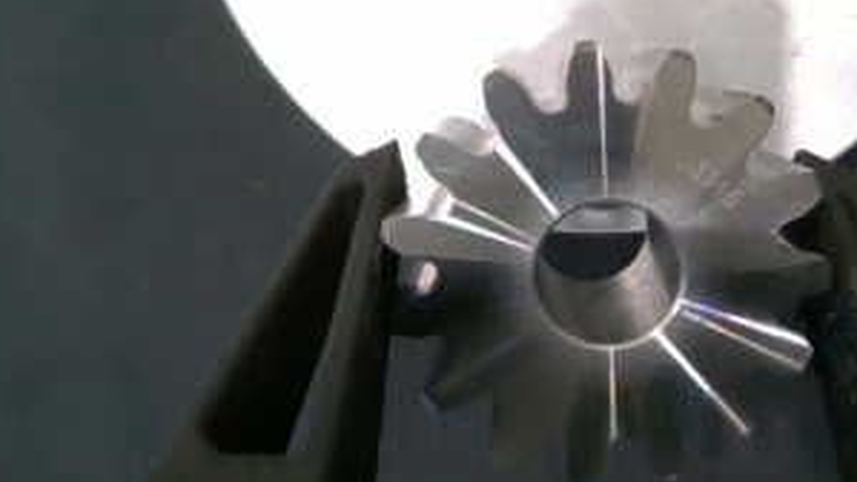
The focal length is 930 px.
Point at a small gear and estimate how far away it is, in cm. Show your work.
Position in the image: (634, 182)
Edges: (565, 78), (673, 471)
Span in the image = √((673 - 565)² + (471 - 78)²) = 408 px
Actual span ≈ 4.5 cm
Depth = focal length × actual span / span in the image = 930 × 4.5 / 408 = 10.3 cm
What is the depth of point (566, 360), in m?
0.10
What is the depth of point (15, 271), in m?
0.17
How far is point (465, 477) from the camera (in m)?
0.18
